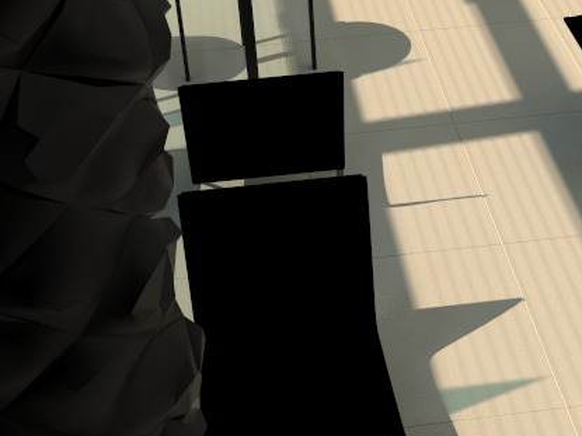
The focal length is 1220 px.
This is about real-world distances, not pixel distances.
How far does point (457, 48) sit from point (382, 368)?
3.24 m

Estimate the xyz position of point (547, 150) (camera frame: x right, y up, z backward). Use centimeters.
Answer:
(133, 35, -633)

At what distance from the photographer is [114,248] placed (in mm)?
586

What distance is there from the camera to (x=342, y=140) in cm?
560

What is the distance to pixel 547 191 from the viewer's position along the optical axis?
6.01m

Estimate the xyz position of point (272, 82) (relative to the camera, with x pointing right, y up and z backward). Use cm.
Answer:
(-7, 57, -530)

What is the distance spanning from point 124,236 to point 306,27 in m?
7.19

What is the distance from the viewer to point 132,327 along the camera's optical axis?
1.98 feet

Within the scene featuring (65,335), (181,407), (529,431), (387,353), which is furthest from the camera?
(387,353)

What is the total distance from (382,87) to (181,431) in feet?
21.0

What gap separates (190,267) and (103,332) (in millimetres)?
4089

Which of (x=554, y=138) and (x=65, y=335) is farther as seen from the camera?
(x=554, y=138)

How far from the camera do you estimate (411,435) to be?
467 centimetres

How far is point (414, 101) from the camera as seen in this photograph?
6.84 m

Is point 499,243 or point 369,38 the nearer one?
point 499,243

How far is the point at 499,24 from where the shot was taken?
298 inches

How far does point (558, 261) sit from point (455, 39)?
2284mm

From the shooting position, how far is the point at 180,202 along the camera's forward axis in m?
4.58

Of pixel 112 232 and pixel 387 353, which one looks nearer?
pixel 112 232

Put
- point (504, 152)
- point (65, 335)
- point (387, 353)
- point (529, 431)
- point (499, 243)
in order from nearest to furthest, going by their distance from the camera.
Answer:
point (65, 335), point (529, 431), point (387, 353), point (499, 243), point (504, 152)

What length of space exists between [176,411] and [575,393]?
4325 mm

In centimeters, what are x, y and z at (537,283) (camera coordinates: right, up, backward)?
(110, -29, -541)

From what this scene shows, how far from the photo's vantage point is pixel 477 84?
6951 millimetres
